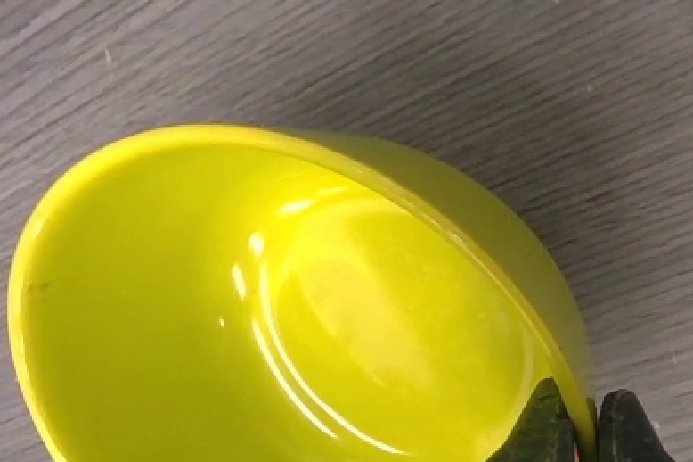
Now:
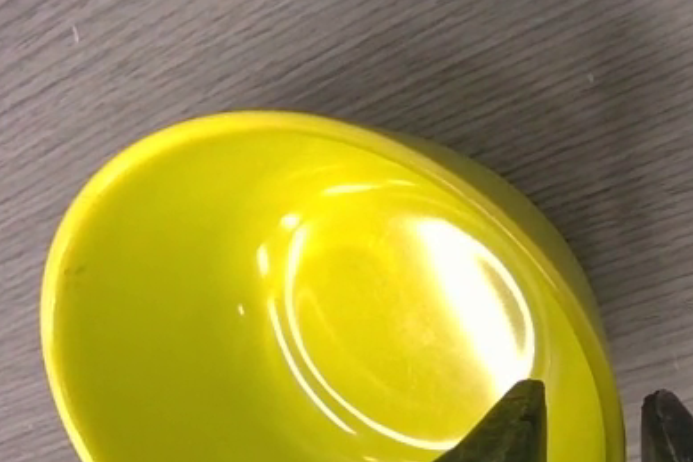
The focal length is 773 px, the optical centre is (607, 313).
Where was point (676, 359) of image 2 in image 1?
[674, 354]
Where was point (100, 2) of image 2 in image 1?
[131, 26]
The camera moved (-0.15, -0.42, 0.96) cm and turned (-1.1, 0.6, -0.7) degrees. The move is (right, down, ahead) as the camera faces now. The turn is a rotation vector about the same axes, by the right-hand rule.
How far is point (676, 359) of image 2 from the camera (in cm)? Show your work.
Match in image 1: (674, 354)
Lens distortion: small
Without the rotation = (674, 354) rotated by (1.1, -0.6, 0.7) degrees = (665, 340)
Shift in y = 340 - 359 = -19 px
Pixels from centre = 340 - 313 = 27 px
Depth = (focal length * move down - pixels from centre * move ahead) / shift = (773 * (-0.42) - 27 * 0.96) / (-19) = (-324.66 - 25.92) / (-19) = -350.58 / (-19) = 18.5 cm
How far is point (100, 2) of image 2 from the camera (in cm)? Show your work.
Match in image 1: (131, 26)
Lens distortion: too large to triangulate
Depth by eye: about 16.9 cm
